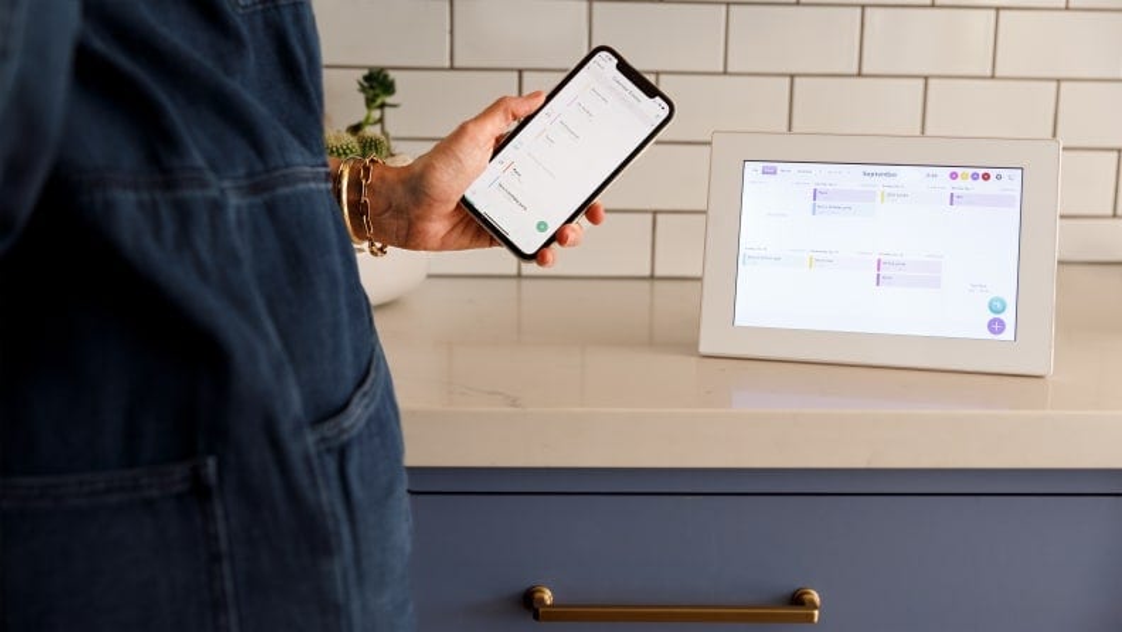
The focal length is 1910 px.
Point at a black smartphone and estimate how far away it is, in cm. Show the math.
Position in the image: (567, 150)
Edges: (490, 233), (641, 74)
Apparent size = sqrt((641 - 490)**2 + (233 - 74)**2) = 219 px
True size ~ 14.7 cm
Distance from the camera = focal length * true size / apparent size = 1910 * 14.7 / 219 = 128.2 cm
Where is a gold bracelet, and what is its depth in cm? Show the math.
Position in the image: (363, 210)
Edges: (350, 158), (371, 255)
Apparent size = sqrt((371 - 350)**2 + (255 - 158)**2) = 99 px
True size ~ 6.5 cm
Distance from the camera = focal length * true size / apparent size = 1910 * 6.5 / 99 = 125.4 cm
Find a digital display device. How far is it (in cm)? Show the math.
Position in the image: (883, 251)
Edges: (707, 245), (1053, 257)
Apparent size = sqrt((1053 - 707)**2 + (257 - 245)**2) = 346 px
True size ~ 23.3 cm
Distance from the camera = focal length * true size / apparent size = 1910 * 23.3 / 346 = 128.6 cm
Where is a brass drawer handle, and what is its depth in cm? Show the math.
Position in the image: (676, 614)
Edges: (526, 605), (818, 614)
Apparent size = sqrt((818 - 526)**2 + (614 - 605)**2) = 292 px
True size ~ 18.4 cm
Distance from the camera = focal length * true size / apparent size = 1910 * 18.4 / 292 = 120.4 cm
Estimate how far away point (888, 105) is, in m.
1.591
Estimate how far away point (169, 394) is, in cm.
83.1
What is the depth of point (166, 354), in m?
0.831
